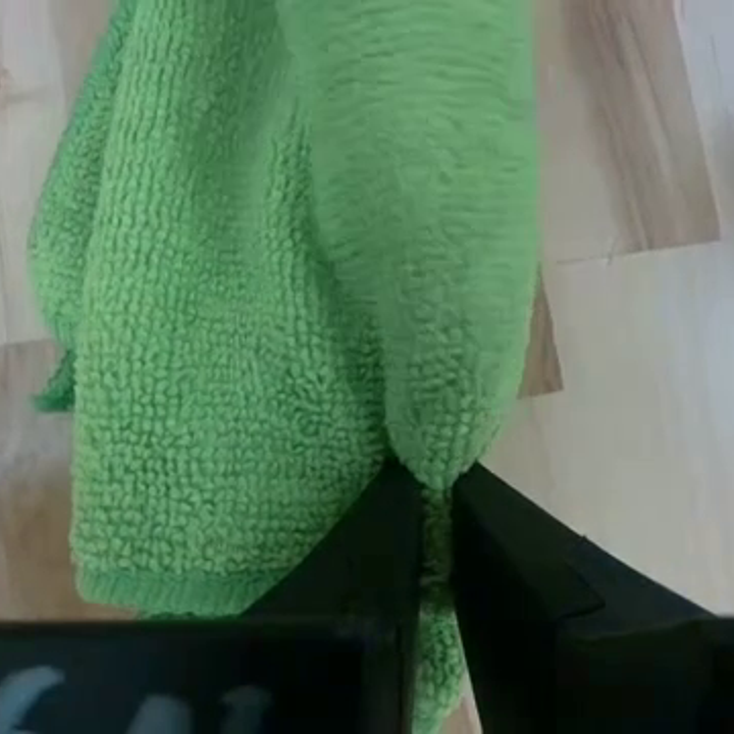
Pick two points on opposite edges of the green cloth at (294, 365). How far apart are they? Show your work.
True size ≈ 7.6 cm
Endpoints: (62, 365), (520, 365)
Size in the image = 520 − 62 = 458 px
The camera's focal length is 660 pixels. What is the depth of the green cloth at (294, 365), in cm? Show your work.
Distance = focal length × true size / size in the image = 660 × 7.6 / 458 = 11.0 cm
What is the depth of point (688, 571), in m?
0.132
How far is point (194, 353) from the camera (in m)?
0.106
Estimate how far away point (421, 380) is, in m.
0.097
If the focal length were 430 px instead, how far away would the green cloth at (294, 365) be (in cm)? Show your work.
Distance = focal length × true size / size in the image = 430 × 7.6 / 458 = 7.1 cm
